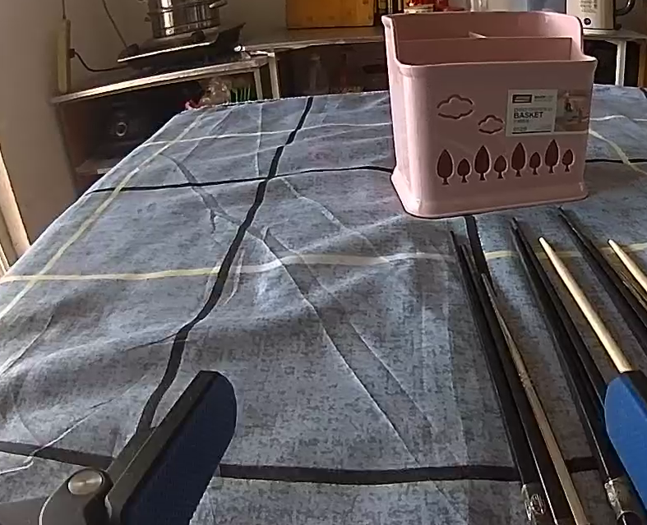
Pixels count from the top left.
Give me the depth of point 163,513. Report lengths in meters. 0.080 m
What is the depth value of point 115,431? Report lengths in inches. 8.4 in
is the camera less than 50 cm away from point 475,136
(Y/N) Y
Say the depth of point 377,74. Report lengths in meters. 1.627 m
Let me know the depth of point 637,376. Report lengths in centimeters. 9.5 cm
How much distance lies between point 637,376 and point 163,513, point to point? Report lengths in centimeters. 10.2 cm
